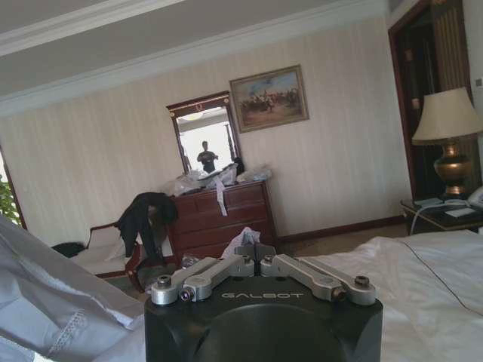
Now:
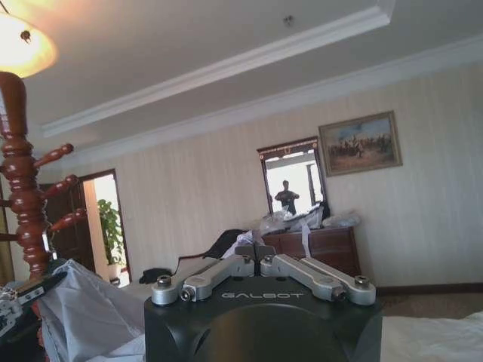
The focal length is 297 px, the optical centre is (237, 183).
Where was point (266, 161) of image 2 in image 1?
[178, 119]
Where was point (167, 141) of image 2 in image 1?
[61, 99]
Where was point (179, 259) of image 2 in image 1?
[91, 230]
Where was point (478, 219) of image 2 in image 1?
[370, 165]
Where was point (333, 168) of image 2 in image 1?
[246, 124]
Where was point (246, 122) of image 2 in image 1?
[153, 76]
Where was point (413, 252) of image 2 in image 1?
[319, 200]
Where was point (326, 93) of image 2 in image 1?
[236, 45]
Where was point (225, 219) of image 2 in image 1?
[137, 182]
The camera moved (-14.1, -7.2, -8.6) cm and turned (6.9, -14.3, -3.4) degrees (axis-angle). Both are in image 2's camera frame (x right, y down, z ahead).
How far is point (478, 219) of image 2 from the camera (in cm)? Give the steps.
Match in image 1: (370, 165)
Lens distortion: small
Corrected for the turn = (370, 165) rotated by (-6.9, 14.3, 3.4) degrees = (473, 213)
Disparity in y = 213 - 219 = -6 px, too small to triangulate
Depth ≈ 294.6 cm
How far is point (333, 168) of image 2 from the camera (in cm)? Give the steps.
Match in image 1: (246, 124)
Lens distortion: small
Corrected for the turn = (246, 124) rotated by (-6.9, 14.3, 3.4) degrees = (324, 162)
Disparity in x = 324 - 333 = -9 px, too small to triangulate
Depth ≈ 343.0 cm
